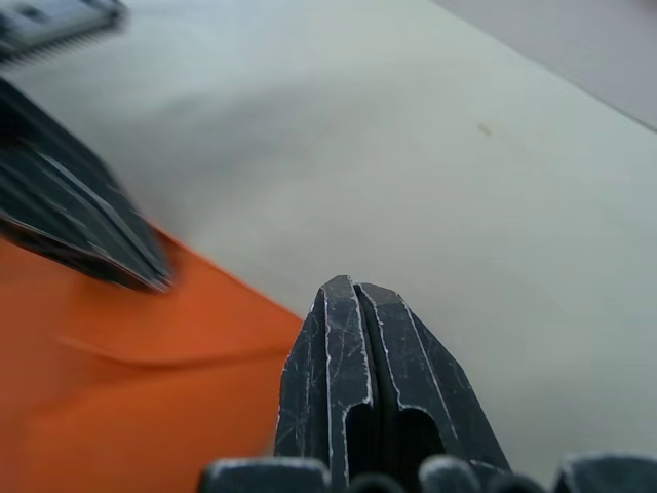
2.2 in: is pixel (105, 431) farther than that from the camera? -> Yep.
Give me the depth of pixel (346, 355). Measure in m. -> 0.065
